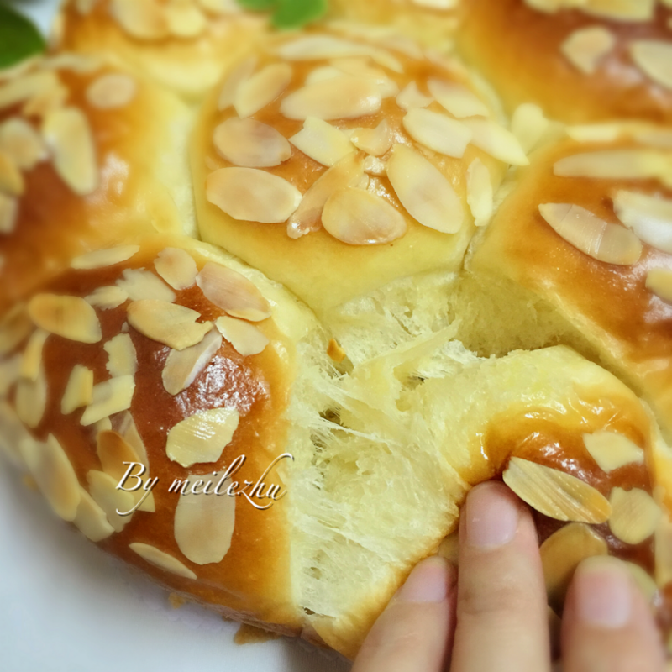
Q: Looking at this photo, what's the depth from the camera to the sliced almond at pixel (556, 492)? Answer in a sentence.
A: The z-distance from the camera to the sliced almond at pixel (556, 492) is 15.4 cm.
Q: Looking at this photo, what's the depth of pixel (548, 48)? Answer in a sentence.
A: The z-distance from the camera to pixel (548, 48) is 19.9 cm.
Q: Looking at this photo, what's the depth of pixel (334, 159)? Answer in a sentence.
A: The z-distance from the camera to pixel (334, 159) is 17.2 cm.
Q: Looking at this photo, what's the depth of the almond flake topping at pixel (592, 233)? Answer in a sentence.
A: The z-distance from the camera to the almond flake topping at pixel (592, 233) is 16.5 cm.
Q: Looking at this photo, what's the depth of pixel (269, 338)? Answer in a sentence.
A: The z-distance from the camera to pixel (269, 338) is 16.7 cm.
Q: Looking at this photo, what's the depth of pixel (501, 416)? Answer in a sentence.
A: The z-distance from the camera to pixel (501, 416) is 15.9 cm.
